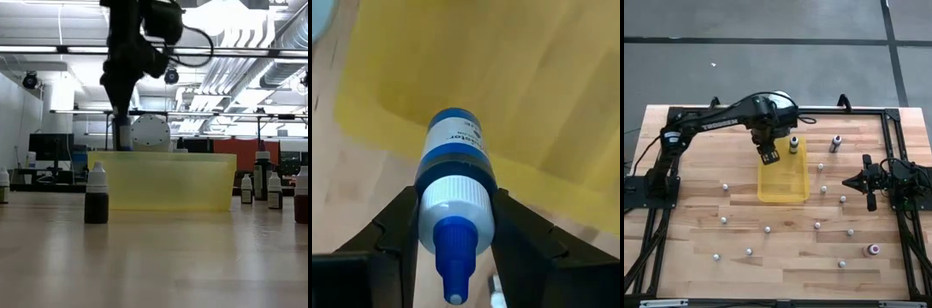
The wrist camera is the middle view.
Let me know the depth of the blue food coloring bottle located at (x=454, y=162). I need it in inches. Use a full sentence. The blue food coloring bottle located at (x=454, y=162) appears at a camera distance of 3.9 in.
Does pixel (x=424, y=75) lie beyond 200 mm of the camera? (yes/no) Yes.
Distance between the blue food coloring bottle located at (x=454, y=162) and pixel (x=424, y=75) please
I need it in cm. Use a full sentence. The blue food coloring bottle located at (x=454, y=162) and pixel (x=424, y=75) are 16.3 cm apart.
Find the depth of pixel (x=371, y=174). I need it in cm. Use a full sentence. Pixel (x=371, y=174) appears at a camera distance of 26.4 cm.
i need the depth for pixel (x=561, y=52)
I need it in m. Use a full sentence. Pixel (x=561, y=52) sits 0.237 m from the camera.
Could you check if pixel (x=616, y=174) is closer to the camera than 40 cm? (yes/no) Yes.
